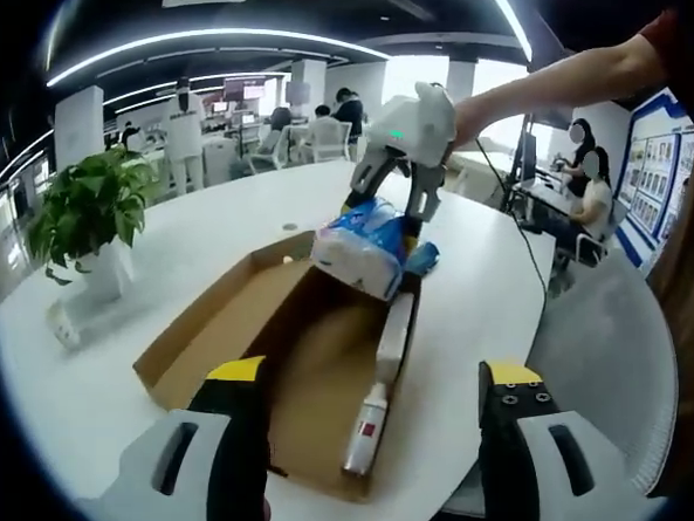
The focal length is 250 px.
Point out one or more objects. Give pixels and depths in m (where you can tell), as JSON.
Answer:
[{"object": "white table", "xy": [218, 221], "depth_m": 0.656}, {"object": "potted plant", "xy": [95, 210]}, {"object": "white bottle", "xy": [368, 418], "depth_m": 0.222}, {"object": "open cardboard shoe box", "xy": [218, 327], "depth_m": 0.304}]

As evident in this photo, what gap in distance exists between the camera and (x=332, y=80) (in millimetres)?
5663

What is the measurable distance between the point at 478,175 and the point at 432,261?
6.949 feet

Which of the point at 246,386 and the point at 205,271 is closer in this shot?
the point at 246,386

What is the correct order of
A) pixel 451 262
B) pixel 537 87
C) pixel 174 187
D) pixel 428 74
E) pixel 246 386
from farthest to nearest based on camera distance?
pixel 428 74 > pixel 174 187 > pixel 451 262 > pixel 537 87 > pixel 246 386

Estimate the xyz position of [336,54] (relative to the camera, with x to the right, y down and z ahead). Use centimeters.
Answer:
(-40.8, -516.7, 465.2)

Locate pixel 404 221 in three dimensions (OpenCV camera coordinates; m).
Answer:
(0.063, -0.043, 0.266)

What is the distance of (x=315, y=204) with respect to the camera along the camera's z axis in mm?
764

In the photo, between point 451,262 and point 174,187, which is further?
point 174,187

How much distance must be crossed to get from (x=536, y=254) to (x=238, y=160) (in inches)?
127.80

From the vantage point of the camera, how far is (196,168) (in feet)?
7.379

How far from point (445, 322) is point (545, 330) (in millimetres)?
217

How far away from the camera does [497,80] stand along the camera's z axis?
3.272m

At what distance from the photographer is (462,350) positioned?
32.8 centimetres

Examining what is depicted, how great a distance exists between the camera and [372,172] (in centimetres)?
26.9

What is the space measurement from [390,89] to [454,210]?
18.662ft

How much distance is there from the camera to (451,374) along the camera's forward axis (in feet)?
0.971

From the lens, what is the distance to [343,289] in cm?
39.3
